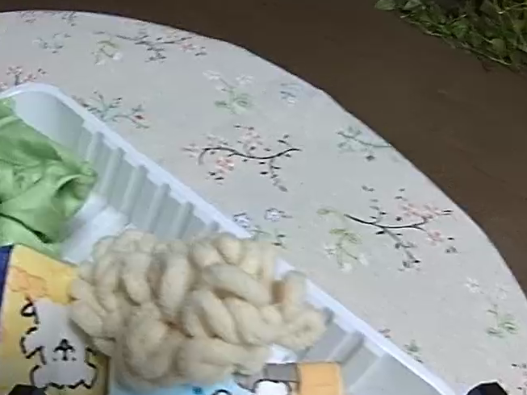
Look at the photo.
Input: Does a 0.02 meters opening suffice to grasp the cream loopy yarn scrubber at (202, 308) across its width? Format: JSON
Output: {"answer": false}
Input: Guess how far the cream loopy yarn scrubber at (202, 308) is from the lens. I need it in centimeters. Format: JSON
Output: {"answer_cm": 11.7}
